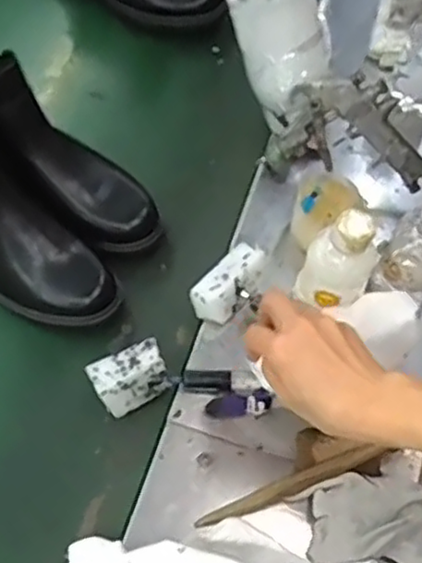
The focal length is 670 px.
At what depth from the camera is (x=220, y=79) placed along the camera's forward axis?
0.869 meters

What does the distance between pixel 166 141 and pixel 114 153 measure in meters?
0.067

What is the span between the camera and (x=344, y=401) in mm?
444

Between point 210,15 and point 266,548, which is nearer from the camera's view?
point 266,548

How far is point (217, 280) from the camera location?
2.069 feet

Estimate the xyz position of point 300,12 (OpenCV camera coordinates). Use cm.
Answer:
(8.6, -25.7, 69.1)

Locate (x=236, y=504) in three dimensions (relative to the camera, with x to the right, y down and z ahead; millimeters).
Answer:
(22, 192, 555)

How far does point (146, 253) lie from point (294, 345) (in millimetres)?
302

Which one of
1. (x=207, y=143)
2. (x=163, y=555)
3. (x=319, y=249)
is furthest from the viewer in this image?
(x=207, y=143)

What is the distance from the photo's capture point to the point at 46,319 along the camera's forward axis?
0.667m

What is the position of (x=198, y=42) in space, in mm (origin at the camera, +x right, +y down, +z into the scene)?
(-17, -298, 900)

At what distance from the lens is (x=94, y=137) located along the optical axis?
84.7 cm

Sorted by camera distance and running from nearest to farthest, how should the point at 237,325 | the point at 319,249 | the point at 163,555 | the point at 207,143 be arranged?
1. the point at 163,555
2. the point at 319,249
3. the point at 237,325
4. the point at 207,143

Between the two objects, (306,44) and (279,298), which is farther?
(306,44)

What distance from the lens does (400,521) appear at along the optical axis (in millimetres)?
523

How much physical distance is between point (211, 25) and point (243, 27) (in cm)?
20.1

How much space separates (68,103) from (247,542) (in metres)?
0.574

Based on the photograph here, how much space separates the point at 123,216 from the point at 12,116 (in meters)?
0.140

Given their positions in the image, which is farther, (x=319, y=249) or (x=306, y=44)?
(x=306, y=44)

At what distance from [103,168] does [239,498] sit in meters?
0.373

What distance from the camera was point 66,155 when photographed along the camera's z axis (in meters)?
0.705

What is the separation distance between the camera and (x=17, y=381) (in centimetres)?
64.6

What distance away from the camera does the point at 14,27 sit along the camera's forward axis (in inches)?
38.80
